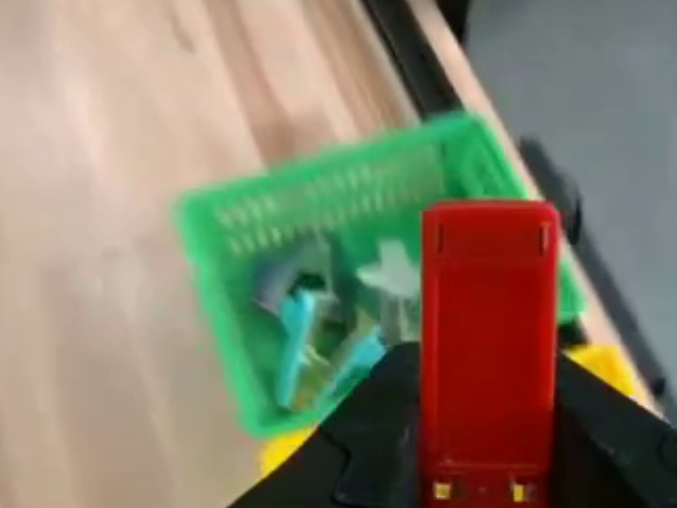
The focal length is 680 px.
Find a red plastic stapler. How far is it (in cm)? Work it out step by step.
Position in the image: (487, 358)
Edge pixels: (421, 413), (552, 416)
Size in pixels = √((552 − 421)² + (416 − 413)²) = 131 px
Real size ≈ 1.6 cm
Distance = focal length × real size / size in pixels = 680 × 1.6 / 131 = 8.3 cm
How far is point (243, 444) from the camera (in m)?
0.316
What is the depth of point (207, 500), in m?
0.303
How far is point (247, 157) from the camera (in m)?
0.383
